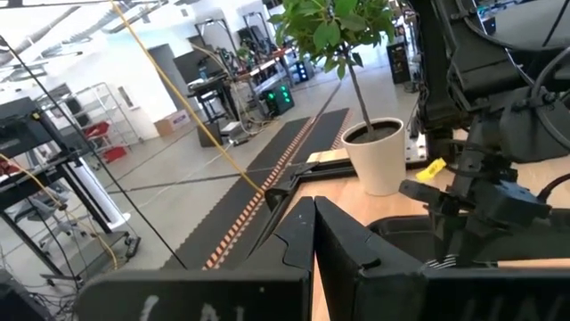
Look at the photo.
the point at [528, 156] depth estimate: 0.28 meters.
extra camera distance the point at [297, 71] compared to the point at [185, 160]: 1.34 meters.
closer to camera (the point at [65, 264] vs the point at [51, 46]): The point at [65, 264].
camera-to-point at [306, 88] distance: 5.51 meters.
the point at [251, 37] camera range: 5.07 meters.
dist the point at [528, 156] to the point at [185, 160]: 4.44 meters.
